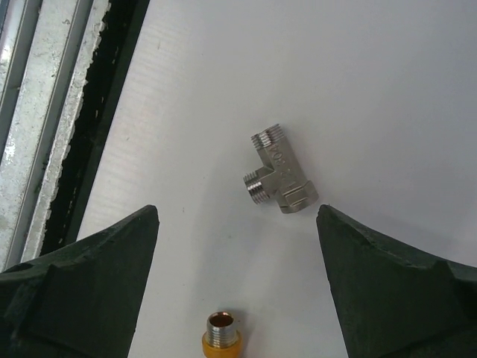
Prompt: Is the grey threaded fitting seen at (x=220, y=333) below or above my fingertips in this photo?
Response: below

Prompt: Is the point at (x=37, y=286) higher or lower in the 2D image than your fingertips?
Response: lower

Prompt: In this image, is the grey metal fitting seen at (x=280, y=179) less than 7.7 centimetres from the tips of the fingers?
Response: yes

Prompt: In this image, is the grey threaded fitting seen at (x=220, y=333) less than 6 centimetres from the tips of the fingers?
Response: no

